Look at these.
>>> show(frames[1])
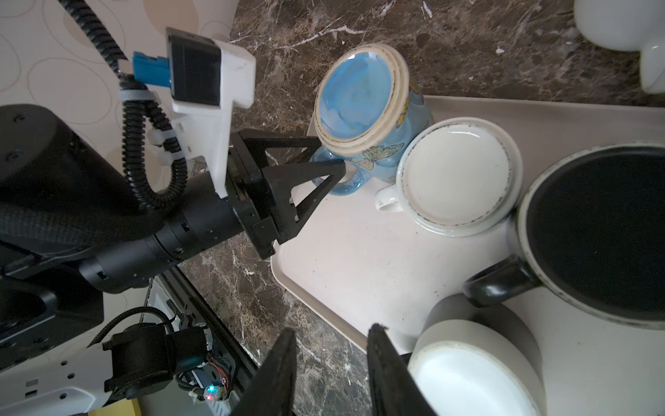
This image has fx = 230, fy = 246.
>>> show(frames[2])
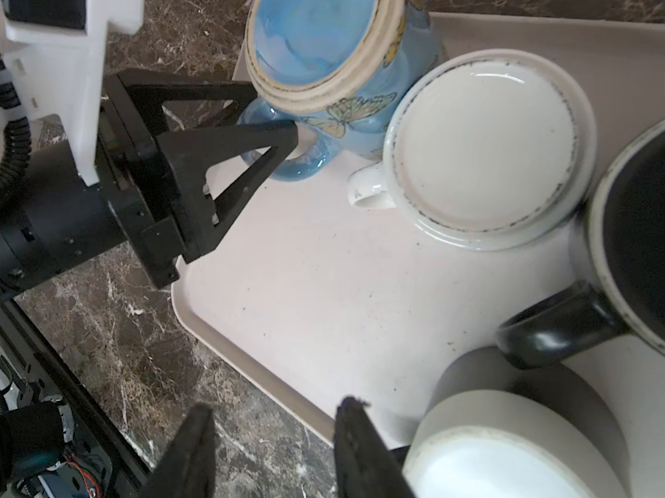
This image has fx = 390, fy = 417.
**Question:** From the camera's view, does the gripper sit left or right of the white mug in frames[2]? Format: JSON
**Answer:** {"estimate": "left"}

